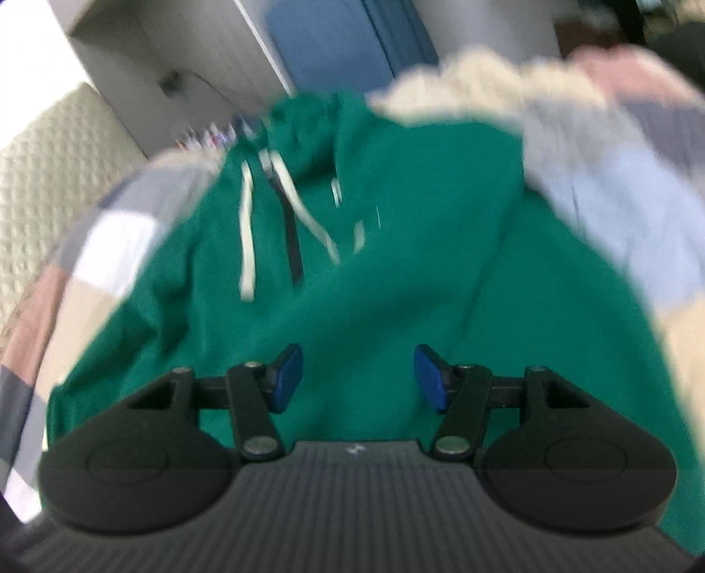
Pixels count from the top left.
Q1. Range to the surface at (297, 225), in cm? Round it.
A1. Roughly 38 cm.

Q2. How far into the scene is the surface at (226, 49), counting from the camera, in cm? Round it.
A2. Roughly 100 cm.

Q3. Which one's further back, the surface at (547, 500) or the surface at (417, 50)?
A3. The surface at (417, 50).

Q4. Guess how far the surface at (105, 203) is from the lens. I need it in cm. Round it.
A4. Roughly 58 cm.

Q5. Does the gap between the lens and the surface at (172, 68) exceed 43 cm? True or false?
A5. True.

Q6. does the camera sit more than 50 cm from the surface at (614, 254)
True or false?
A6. False.

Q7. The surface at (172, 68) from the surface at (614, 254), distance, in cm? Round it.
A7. Roughly 159 cm.

